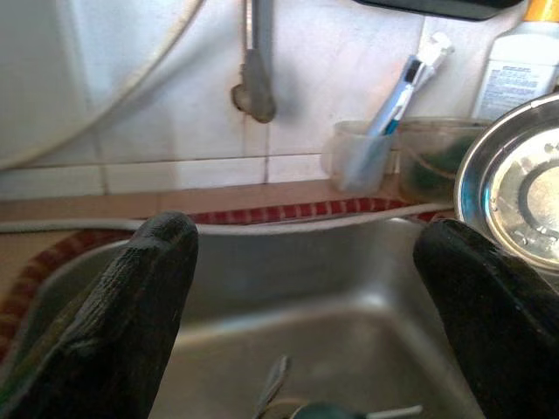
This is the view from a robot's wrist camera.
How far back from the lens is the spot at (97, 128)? 36.0 cm
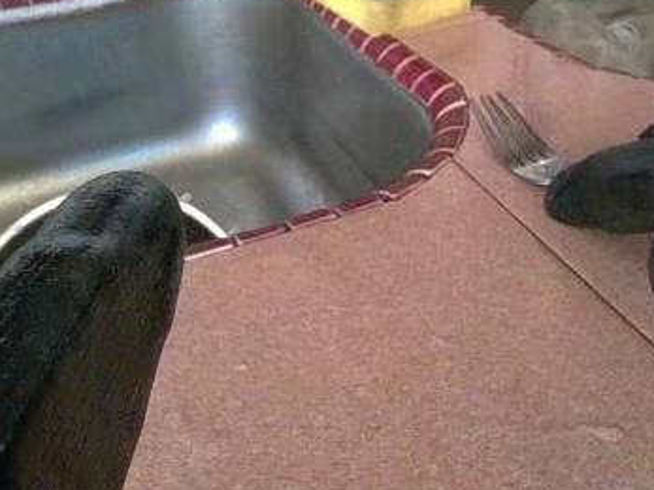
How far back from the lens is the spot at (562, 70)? 36.8 cm
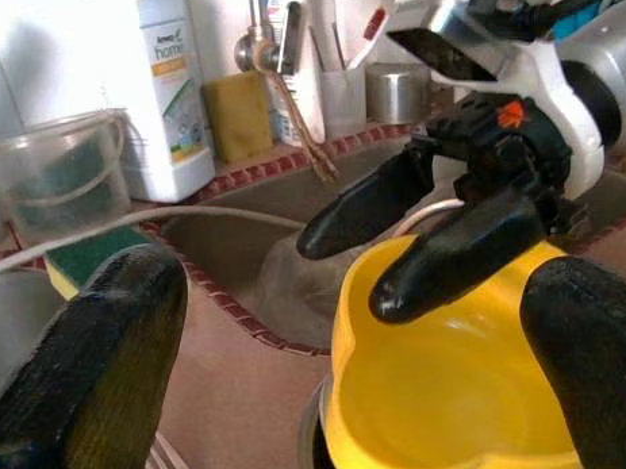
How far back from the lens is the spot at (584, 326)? 8.2 cm
